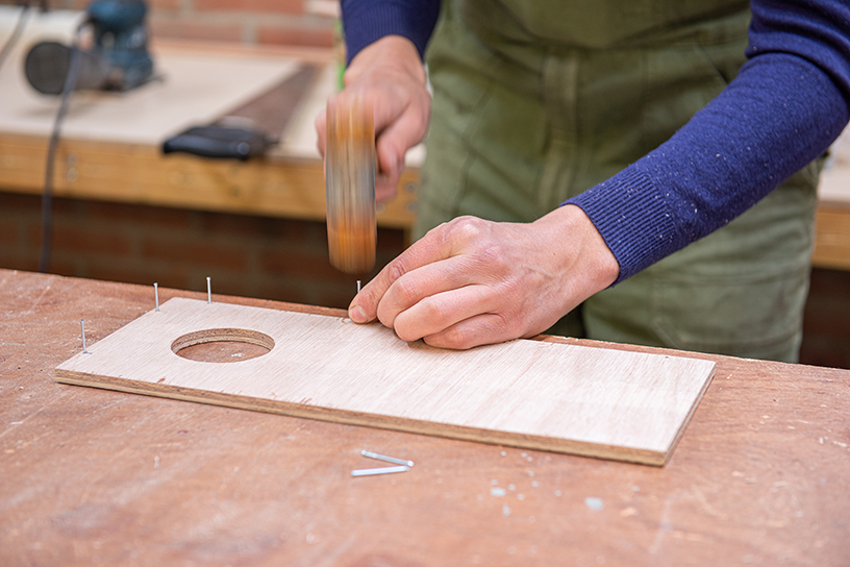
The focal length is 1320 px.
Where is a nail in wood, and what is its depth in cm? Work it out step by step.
Pixel: (378, 471)
Opposite edges: (351, 473), (409, 468)
Size in the image = sqrt((409 - 351)^2 + (473 - 468)^2) = 58 px
Physical size: about 3.3 cm
Depth = focal length * physical size / size in the image = 1320 * 3.3 / 58 = 75.1 cm
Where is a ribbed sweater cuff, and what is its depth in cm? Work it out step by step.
Pixel: (630, 220)
Opposite edges: (606, 180), (655, 261)
Size in the image = sqrt((655 - 606)^2 + (261 - 180)^2) = 95 px
Physical size: about 6.4 cm
Depth = focal length * physical size / size in the image = 1320 * 6.4 / 95 = 88.9 cm
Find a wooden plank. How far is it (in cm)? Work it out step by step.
Pixel: (409, 381)
Opposite edges: (60, 366), (691, 413)
Size in the image = sqrt((691 - 60)^2 + (413 - 366)^2) = 633 px
Physical size: about 39.4 cm
Depth = focal length * physical size / size in the image = 1320 * 39.4 / 633 = 82.2 cm
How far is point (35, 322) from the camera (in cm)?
91.9
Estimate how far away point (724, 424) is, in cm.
79.4
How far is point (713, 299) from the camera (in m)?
1.121
